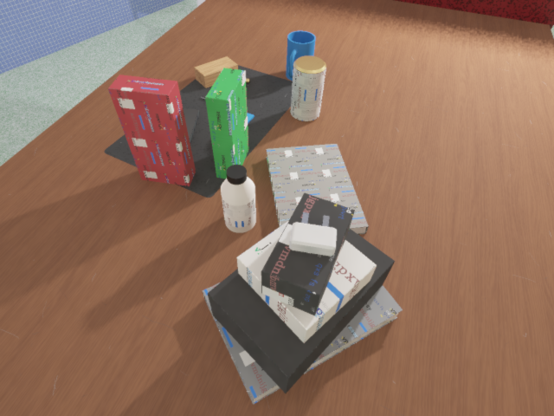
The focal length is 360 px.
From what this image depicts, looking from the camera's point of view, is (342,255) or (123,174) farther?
(123,174)

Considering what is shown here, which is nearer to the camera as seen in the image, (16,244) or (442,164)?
(16,244)

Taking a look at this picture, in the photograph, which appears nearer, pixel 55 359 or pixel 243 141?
pixel 55 359

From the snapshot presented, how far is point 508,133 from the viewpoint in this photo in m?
0.79

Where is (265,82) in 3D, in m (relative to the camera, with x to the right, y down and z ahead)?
(-0.029, -0.311, 0.897)

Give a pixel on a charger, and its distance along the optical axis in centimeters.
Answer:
[313, 237], 36.0 centimeters

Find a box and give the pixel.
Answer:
(154, 127)

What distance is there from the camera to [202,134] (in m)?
0.76

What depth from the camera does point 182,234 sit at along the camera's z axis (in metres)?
0.60

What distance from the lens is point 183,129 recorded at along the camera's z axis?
594 mm

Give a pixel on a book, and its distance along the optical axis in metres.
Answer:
[312,178], 0.656 metres

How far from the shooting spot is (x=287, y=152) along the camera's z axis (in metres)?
0.70

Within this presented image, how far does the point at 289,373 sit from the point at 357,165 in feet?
1.48

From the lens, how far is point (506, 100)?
87.3 cm

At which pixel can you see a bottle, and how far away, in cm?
(238,199), 53.8 cm

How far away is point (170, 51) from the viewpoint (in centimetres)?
98.5

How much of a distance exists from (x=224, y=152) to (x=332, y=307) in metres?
0.35

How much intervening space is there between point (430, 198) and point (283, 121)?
34.7 cm

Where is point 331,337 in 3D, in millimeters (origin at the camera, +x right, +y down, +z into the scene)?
(65, 155, 432)

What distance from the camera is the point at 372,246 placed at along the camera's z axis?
1.567 ft

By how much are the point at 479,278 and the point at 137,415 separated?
1.688ft
